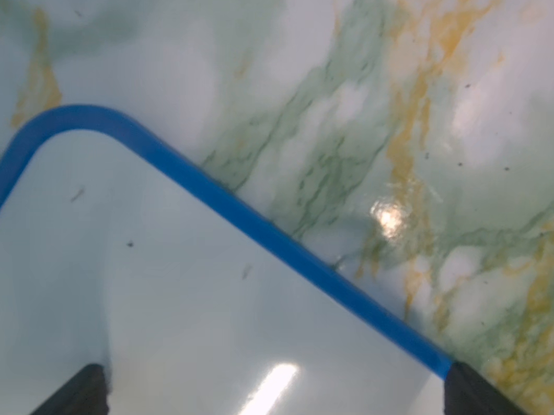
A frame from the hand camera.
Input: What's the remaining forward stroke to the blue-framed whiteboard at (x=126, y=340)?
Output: 8 millimeters
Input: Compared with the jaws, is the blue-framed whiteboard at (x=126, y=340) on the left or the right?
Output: left
